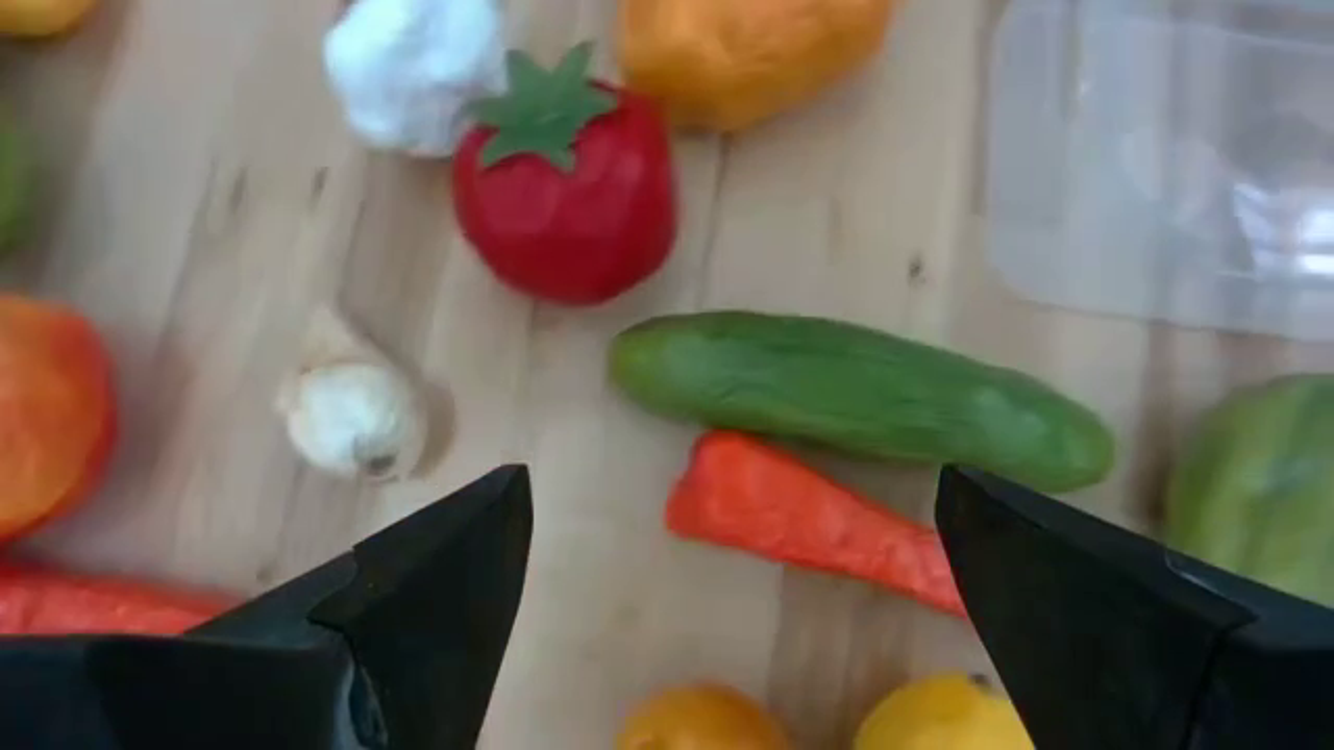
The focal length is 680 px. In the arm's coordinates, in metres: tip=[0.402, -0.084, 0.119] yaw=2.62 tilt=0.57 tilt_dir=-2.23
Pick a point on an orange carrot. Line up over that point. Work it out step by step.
Orange carrot: pixel (811, 519)
Going straight down, the gripper lands at: (678, 515)
Error right in the image: about 0.039 m
Error up in the image: about -0.002 m
Image right, in the arm's axes = (cos(yaw), sin(yaw)) = (cos(2.62), sin(2.62)) = (-0.867, 0.498)
Image up, in the arm's axes = (-sin(yaw), cos(yaw)) = (-0.498, -0.867)
Move = error right * image right + error up * image up = 0.039 * (-0.867, 0.498) + (-0.002) * (-0.498, -0.867) = (-0.033, 0.021) m
New position = tip + move = (0.402, -0.084) + (-0.033, 0.021) = (0.369, -0.063) m
Length of the move = sqrt((-0.033)^2 + 0.021^2) = 0.039 m
Already lined up (within 0.02 m)? 0.039 >= 0.02, so no
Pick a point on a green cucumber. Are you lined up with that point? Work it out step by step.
Green cucumber: pixel (859, 390)
Going straight down, the gripper lands at: (678, 515)
Error right in the image: about 0.051 m
Error up in the image: about 0.035 m
Image right, in the arm's axes = (cos(yaw), sin(yaw)) = (cos(2.62), sin(2.62)) = (-0.867, 0.498)
Image up, in the arm's axes = (-sin(yaw), cos(yaw)) = (-0.498, -0.867)
Move = error right * image right + error up * image up = 0.051 * (-0.867, 0.498) + 0.035 * (-0.498, -0.867) = (-0.062, -0.005) m
New position = tip + move = (0.402, -0.084) + (-0.062, -0.005) = (0.340, -0.089) m
Length of the move = sqrt((-0.062)^2 + (-0.005)^2) = 0.062 m
Lined up (within 0.02 m)? 0.062 >= 0.02, so no
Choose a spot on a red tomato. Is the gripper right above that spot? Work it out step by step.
Red tomato: pixel (567, 178)
Going straight down, the gripper lands at: (678, 515)
Error right in the image: about -0.034 m
Error up in the image: about 0.087 m
Image right, in the arm's axes = (cos(yaw), sin(yaw)) = (cos(2.62), sin(2.62)) = (-0.867, 0.498)
Image up, in the arm's axes = (-sin(yaw), cos(yaw)) = (-0.498, -0.867)
Move = error right * image right + error up * image up = -0.034 * (-0.867, 0.498) + 0.087 * (-0.498, -0.867) = (-0.014, -0.092) m
New position = tip + move = (0.402, -0.084) + (-0.014, -0.092) = (0.388, -0.176) m
Length of the move = sqrt((-0.014)^2 + (-0.092)^2) = 0.093 m
Lined up (within 0.02 m)? 0.093 >= 0.02, so no
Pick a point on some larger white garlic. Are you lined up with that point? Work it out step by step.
Larger white garlic: pixel (413, 61)
Going straight down, the gripper lands at: (678, 515)
Error right in the image: about -0.082 m
Error up in the image: about 0.132 m
Image right, in the arm's axes = (cos(yaw), sin(yaw)) = (cos(2.62), sin(2.62)) = (-0.867, 0.498)
Image up, in the arm's axes = (-sin(yaw), cos(yaw)) = (-0.498, -0.867)
Move = error right * image right + error up * image up = -0.082 * (-0.867, 0.498) + 0.132 * (-0.498, -0.867) = (0.005, -0.155) m
New position = tip + move = (0.402, -0.084) + (0.005, -0.155) = (0.407, -0.239) m
Length of the move = sqrt(0.005^2 + (-0.155)^2) = 0.155 m
Lined up (within 0.02 m)? 0.155 >= 0.02, so no
